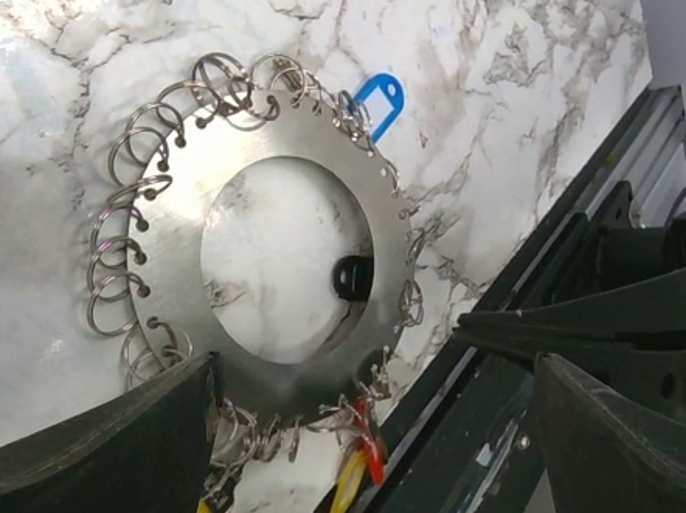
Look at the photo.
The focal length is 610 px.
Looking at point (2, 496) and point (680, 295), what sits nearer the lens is point (2, 496).
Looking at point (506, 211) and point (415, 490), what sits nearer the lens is point (415, 490).
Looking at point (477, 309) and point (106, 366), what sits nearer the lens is point (106, 366).
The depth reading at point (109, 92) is 21.5 centimeters.
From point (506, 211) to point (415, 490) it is 19.1 centimeters.
